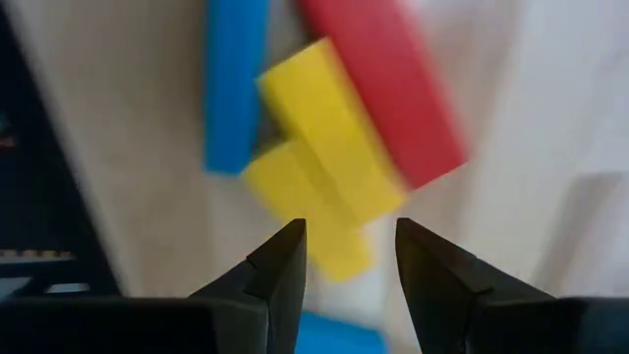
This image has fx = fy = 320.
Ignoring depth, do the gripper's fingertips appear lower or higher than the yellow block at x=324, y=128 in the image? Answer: lower
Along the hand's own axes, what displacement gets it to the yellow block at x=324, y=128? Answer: 0.8cm to the left, 3.3cm up and 1.7cm forward
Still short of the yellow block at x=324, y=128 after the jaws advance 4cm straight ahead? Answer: no
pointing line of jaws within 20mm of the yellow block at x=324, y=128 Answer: no
